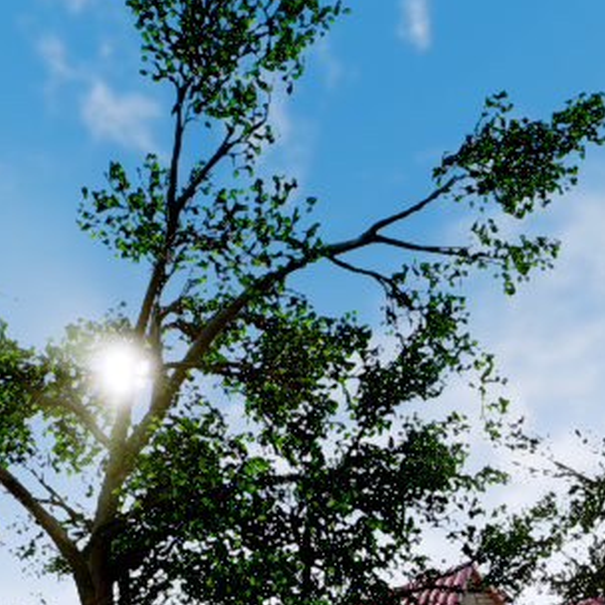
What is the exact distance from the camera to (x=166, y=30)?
58.0ft

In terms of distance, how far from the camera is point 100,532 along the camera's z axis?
56.5 feet

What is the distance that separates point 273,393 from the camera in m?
21.1

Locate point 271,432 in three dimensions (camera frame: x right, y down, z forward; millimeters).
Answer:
(-928, 4421, 20945)

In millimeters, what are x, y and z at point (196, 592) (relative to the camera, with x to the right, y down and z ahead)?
(-3311, 9279, 19721)

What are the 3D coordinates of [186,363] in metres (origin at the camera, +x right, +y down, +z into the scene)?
(-3.69, 2.12, 21.22)

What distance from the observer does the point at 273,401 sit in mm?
21171

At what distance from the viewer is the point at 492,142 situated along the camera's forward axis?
20736 mm

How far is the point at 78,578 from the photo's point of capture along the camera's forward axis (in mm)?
17373

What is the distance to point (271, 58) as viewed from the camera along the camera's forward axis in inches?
702

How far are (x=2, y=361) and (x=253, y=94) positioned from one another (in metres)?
11.9

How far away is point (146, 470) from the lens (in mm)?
14963

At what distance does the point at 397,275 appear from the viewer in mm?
23805
